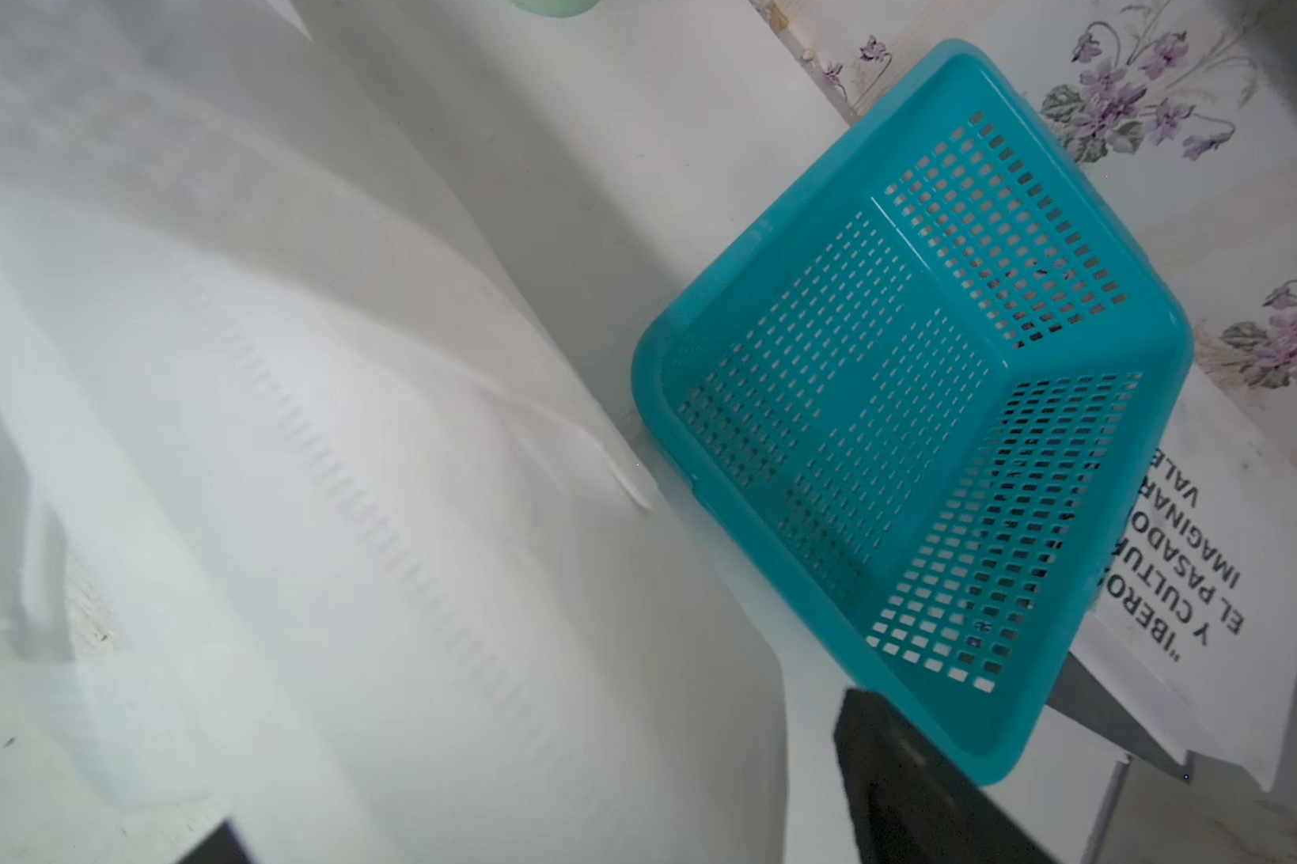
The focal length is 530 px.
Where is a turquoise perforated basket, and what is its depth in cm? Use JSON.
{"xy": [915, 406], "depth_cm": 41.5}
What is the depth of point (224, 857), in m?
0.06
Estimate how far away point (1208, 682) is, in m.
0.34
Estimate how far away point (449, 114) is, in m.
0.34
